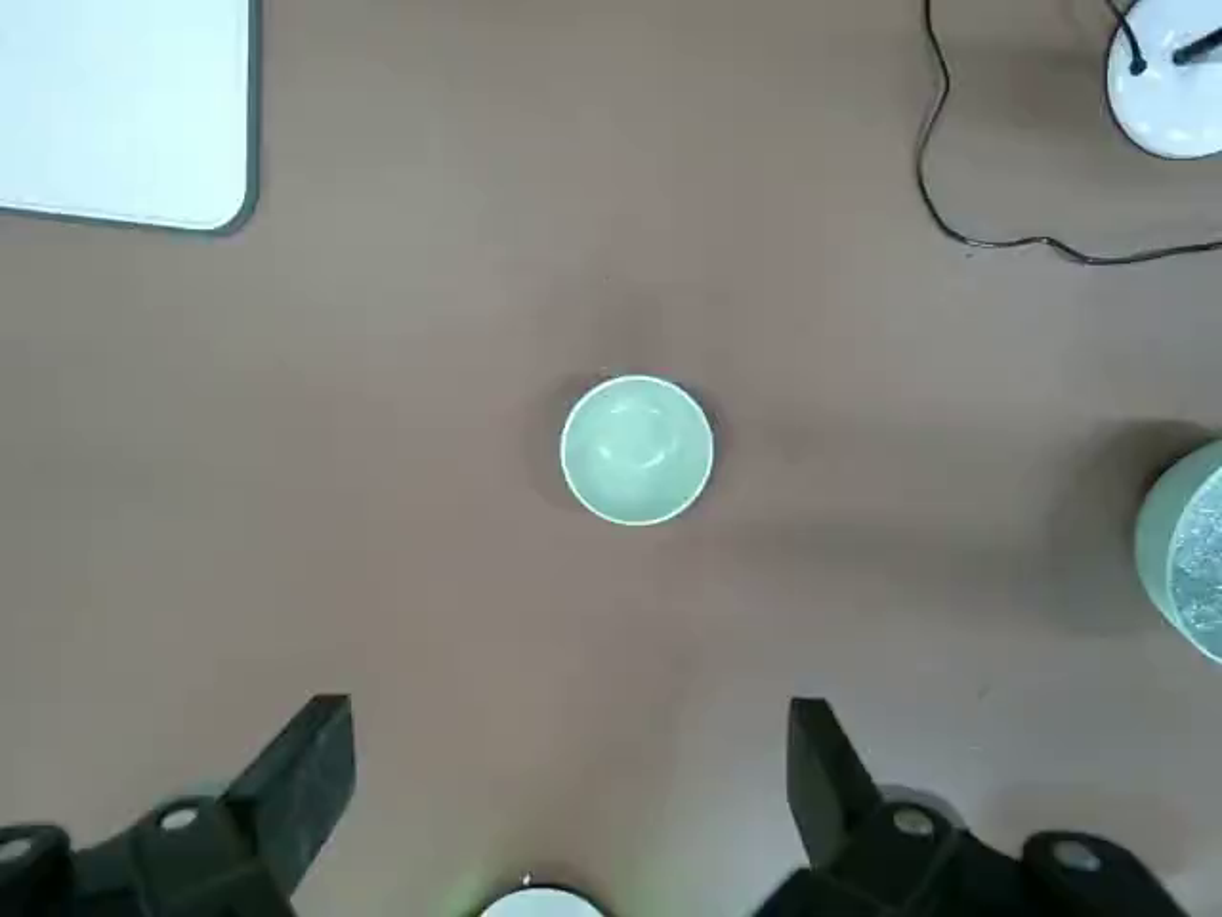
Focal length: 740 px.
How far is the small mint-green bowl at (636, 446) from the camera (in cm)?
59.7
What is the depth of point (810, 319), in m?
0.619
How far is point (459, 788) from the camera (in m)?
0.703
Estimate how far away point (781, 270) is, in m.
0.611
